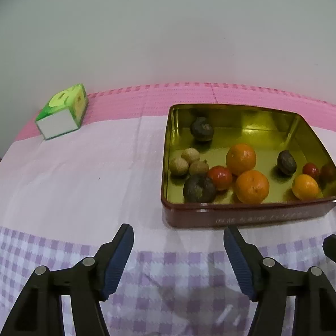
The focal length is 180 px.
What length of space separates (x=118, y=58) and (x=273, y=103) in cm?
40.6

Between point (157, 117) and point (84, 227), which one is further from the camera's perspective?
point (157, 117)

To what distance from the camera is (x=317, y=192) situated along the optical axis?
16.4 centimetres

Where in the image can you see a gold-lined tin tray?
(250, 216)

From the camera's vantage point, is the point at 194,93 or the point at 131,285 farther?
the point at 194,93

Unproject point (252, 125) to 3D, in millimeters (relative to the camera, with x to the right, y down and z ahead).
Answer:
(147, -78, 278)

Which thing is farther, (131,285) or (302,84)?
(302,84)

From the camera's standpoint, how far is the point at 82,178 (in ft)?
0.811

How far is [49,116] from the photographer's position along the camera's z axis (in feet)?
0.970

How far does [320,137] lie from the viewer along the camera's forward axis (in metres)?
0.271

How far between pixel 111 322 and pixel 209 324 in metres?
0.100

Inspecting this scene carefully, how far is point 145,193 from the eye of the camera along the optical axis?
221 millimetres

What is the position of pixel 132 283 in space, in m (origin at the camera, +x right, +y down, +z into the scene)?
(-0.038, 0.117, 0.149)

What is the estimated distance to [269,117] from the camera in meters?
0.259

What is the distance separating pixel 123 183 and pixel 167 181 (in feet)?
0.200

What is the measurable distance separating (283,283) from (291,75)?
53.4cm

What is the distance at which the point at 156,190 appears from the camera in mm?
221

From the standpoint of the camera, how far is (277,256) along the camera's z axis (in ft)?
0.486
